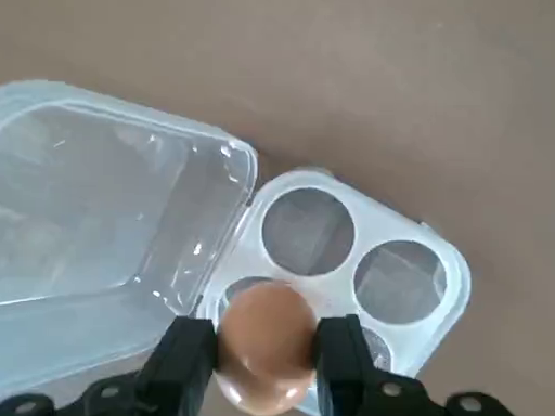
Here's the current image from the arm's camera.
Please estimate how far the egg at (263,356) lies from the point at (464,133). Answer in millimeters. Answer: 140 mm
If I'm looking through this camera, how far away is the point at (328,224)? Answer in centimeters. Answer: 19.6 cm
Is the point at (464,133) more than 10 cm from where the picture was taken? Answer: yep
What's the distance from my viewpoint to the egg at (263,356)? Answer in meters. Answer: 0.130 m
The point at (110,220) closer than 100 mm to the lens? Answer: nope
